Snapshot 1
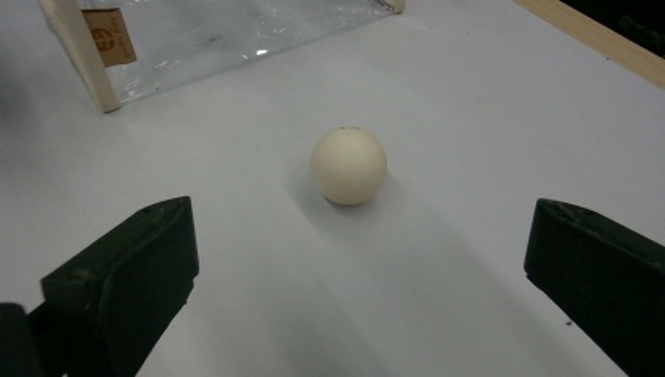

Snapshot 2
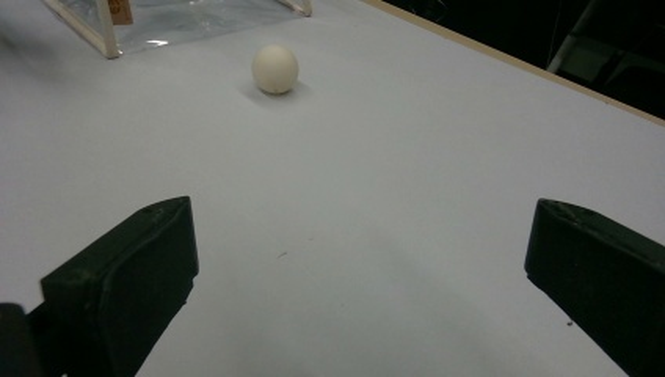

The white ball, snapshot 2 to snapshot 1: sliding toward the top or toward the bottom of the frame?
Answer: Toward the bottom.
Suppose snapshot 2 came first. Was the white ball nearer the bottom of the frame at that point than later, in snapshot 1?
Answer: No.
